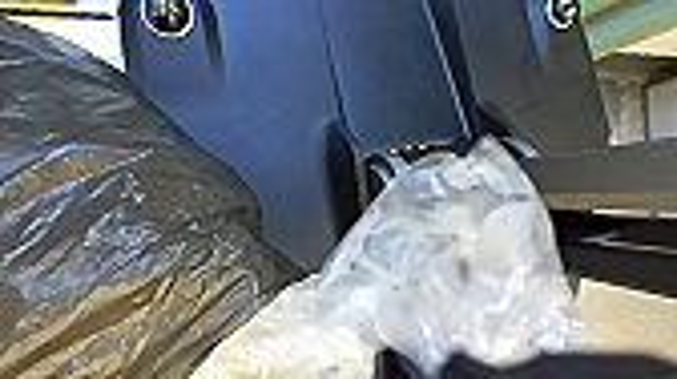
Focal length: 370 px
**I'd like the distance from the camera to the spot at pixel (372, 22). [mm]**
It's about 521 millimetres away.

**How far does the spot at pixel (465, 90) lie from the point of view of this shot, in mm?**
Estimated at 518 millimetres.

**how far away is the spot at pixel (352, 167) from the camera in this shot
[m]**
About 0.427 metres.

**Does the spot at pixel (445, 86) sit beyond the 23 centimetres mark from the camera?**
Yes.

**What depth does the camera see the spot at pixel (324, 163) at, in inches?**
Its depth is about 16.7 inches.

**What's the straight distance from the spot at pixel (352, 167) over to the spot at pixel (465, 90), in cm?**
~21.9 centimetres

